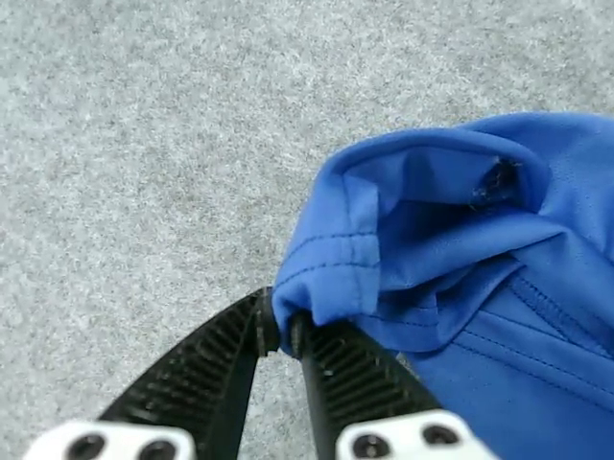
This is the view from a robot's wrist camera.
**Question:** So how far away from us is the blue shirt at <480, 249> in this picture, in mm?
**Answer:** 156 mm

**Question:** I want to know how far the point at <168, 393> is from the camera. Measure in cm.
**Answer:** 8.7 cm

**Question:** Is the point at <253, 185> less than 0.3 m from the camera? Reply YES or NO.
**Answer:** YES

